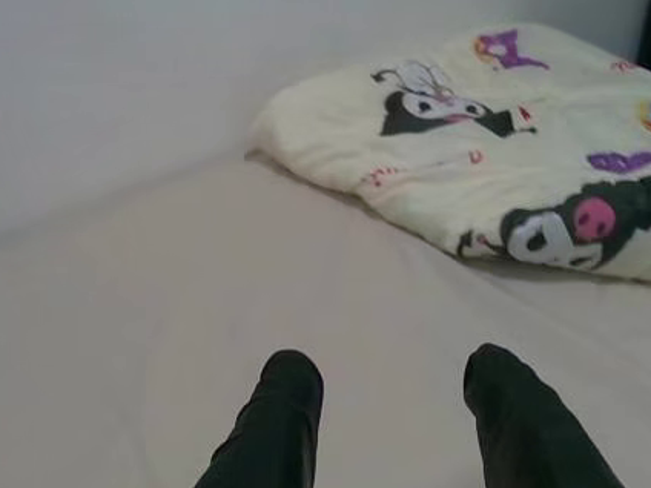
The point at (338, 203) has a depth from the camera of 80.7 cm.
The distance separating the point at (633, 187) and the point at (49, 467) is roughly 58.0 cm.
Of the point at (82, 375) and the point at (49, 467), the more distant from the viewpoint is the point at (82, 375).
Seen from the camera, the point at (650, 261) lies at a depth of 61.2 cm.
In this image, the depth of the point at (277, 180) is roughly 86.6 cm.
The point at (258, 160) has a depth from the camera of 91.4 cm.
